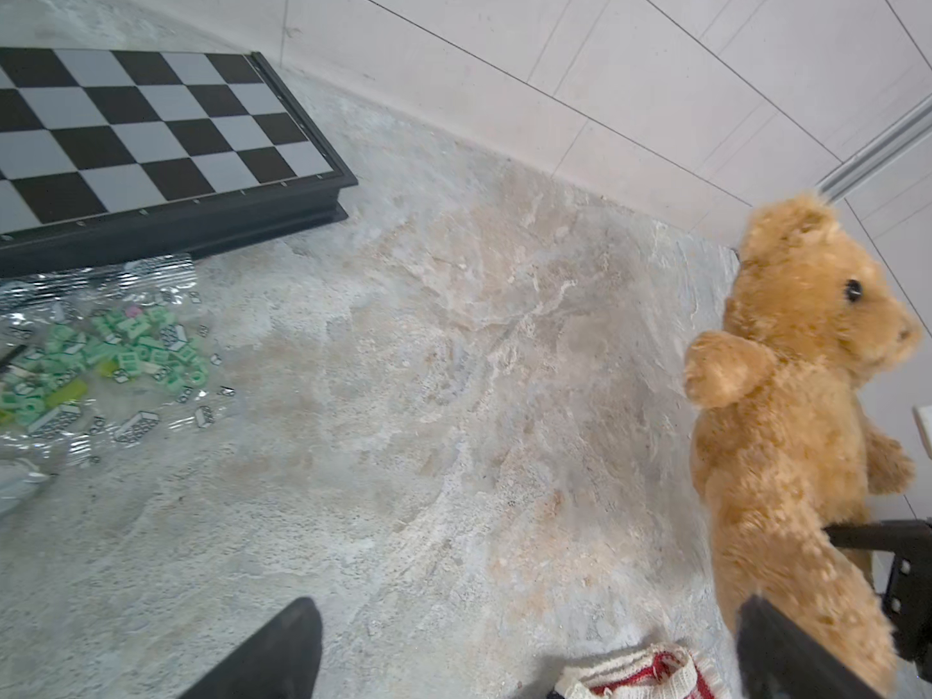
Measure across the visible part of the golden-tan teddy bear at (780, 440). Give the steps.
True span ≈ 15.2 cm
Edge pixels: (693, 436), (901, 447)
Apparent span = sqrt((901 - 693)^2 + (447 - 436)^2) = 208 px
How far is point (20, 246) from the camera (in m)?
0.205
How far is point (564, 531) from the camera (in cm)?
34.6
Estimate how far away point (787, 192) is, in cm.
74.2
